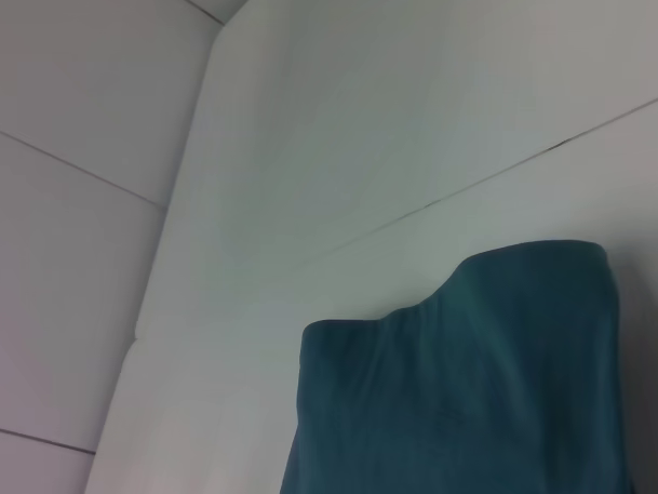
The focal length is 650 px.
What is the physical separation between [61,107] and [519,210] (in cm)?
77.8

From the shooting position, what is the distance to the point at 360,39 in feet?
2.324

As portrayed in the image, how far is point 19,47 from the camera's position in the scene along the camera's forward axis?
958 mm

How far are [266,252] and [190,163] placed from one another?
0.388 meters

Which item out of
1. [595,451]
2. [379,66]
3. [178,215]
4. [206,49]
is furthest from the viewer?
[206,49]

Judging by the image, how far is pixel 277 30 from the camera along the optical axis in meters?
0.942

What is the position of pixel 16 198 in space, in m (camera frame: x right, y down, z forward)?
(-0.424, -0.066, 0.903)

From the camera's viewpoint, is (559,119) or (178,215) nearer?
(559,119)

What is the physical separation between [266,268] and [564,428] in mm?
412

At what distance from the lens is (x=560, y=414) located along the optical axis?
314 millimetres

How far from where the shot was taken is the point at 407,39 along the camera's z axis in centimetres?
62.5

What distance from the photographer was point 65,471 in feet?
2.779

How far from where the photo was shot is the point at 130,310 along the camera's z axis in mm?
954

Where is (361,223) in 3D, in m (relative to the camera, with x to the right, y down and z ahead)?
(0.028, -0.021, 0.564)

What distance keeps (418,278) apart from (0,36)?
2.560 ft

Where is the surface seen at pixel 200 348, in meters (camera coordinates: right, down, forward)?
(-0.143, 0.113, 0.732)

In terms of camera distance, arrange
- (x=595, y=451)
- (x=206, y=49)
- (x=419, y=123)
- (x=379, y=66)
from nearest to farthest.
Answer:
(x=595, y=451) < (x=419, y=123) < (x=379, y=66) < (x=206, y=49)

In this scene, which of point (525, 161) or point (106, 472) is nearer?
point (525, 161)

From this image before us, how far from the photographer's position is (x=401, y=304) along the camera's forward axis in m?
0.478

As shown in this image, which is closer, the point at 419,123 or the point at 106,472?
the point at 419,123

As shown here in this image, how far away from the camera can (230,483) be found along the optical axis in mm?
572

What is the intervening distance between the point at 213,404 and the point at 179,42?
707mm

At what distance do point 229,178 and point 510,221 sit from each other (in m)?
0.511
